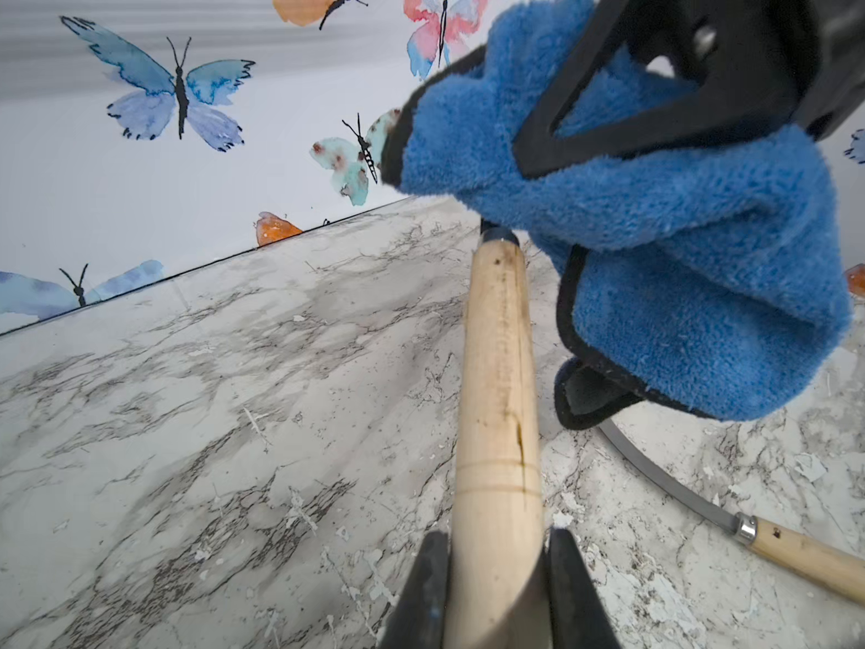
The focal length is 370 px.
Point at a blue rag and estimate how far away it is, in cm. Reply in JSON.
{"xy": [690, 240], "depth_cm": 10.3}
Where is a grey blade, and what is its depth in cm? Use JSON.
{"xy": [697, 504], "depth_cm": 25.7}
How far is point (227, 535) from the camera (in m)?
0.232
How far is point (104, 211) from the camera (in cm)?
37.1
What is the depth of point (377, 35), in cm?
46.3
